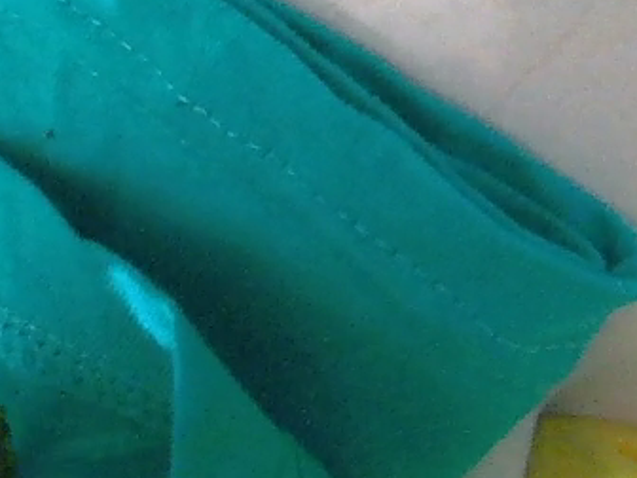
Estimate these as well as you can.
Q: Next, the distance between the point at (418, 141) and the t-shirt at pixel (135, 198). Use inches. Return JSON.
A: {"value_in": 1.3}
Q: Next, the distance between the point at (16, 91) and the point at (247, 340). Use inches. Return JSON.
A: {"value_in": 1.6}
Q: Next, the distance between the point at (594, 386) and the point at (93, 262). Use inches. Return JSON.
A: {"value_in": 2.3}
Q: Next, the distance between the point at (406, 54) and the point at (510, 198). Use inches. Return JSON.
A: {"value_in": 0.7}
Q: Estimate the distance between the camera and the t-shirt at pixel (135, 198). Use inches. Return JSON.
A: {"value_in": 3.5}
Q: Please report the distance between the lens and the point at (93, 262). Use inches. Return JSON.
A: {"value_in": 3.5}
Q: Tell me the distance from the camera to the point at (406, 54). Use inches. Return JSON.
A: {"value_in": 3.1}
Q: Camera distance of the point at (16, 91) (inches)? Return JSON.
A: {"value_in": 3.4}
